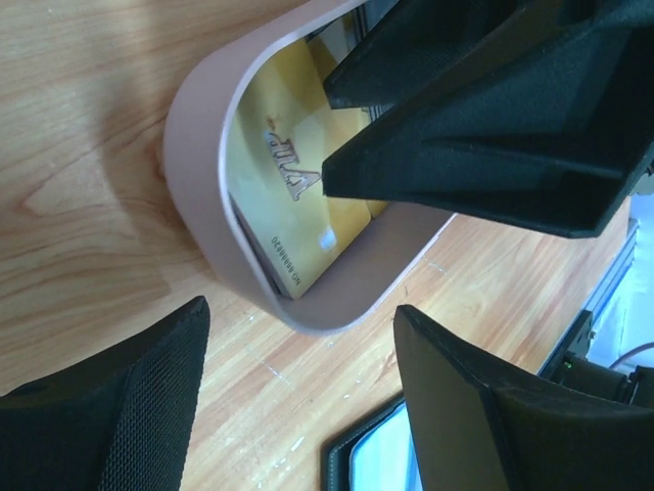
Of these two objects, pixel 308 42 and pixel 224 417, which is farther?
pixel 224 417

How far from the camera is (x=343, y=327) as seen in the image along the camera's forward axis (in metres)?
0.16

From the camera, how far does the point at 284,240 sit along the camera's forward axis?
164 mm

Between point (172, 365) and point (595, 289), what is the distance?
0.62m

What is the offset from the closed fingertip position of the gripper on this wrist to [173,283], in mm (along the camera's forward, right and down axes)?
(7, -47, -6)

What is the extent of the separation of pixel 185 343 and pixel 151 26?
0.10 meters

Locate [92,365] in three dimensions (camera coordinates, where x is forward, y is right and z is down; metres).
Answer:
(0.085, -0.047, 0.024)

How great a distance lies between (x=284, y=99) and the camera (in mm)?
150

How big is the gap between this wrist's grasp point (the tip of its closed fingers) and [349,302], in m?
0.03

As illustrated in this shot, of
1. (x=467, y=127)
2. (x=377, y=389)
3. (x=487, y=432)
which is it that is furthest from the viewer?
(x=377, y=389)

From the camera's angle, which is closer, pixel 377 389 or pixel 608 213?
pixel 608 213

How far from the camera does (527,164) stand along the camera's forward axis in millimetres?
120

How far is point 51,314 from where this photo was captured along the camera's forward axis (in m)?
0.13

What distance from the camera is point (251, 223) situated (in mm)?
151

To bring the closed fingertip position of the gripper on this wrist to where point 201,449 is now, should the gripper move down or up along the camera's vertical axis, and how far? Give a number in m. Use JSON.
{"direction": "down", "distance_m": 0.066}

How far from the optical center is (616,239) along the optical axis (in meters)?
0.61

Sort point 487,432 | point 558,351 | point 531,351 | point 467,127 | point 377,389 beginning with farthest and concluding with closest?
1. point 558,351
2. point 531,351
3. point 377,389
4. point 467,127
5. point 487,432

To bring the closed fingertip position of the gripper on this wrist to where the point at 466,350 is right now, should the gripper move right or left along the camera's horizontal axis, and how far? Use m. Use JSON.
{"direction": "right", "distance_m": 0.039}

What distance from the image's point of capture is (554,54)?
0.320 feet

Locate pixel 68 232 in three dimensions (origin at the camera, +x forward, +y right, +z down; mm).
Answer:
(128, -77, -4)

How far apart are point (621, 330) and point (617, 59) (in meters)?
0.82

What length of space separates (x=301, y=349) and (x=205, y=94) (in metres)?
0.13

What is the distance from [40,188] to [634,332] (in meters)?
0.91

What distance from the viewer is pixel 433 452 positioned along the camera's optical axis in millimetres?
102

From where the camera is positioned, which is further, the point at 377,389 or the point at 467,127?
the point at 377,389

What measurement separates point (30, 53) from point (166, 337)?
8.3cm

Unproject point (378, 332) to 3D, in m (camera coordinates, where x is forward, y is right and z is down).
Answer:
(0.256, 0.029, 0.050)
